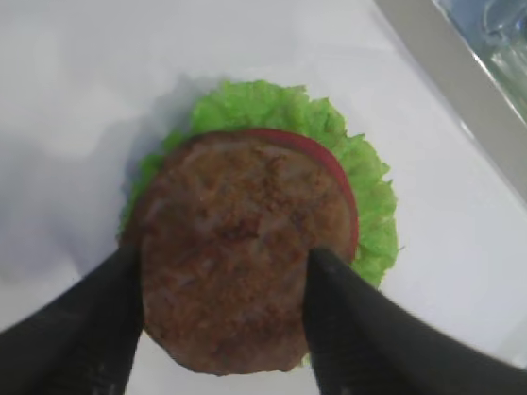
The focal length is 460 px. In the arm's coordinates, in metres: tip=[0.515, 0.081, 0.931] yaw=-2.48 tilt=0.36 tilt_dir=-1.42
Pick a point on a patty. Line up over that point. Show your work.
Patty: pixel (248, 260)
Where the gripper would land: (208, 283)
Offset right in the image ≈ 0.013 m
Offset up in the image ≈ 0.007 m
Image right, in the arm's axes = (cos(yaw), sin(yaw)) = (cos(-2.48), sin(-2.48)) = (-0.789, -0.614)
Image up, in the arm's axes = (-sin(yaw), cos(yaw)) = (0.614, -0.789)
Move = offset right × image right + offset up × image up = 0.013 × (-0.789, -0.614) + 0.007 × (0.614, -0.789) = (-0.006, -0.014) m
Target = tip + move = (0.515, 0.081) + (-0.006, -0.014) = (0.509, 0.067) m
Length of the move = √((-0.006)² + (-0.014)²) = 0.015 m
Lined up to begin with (within 0.02 m)? 0.015 < 0.02, so yes
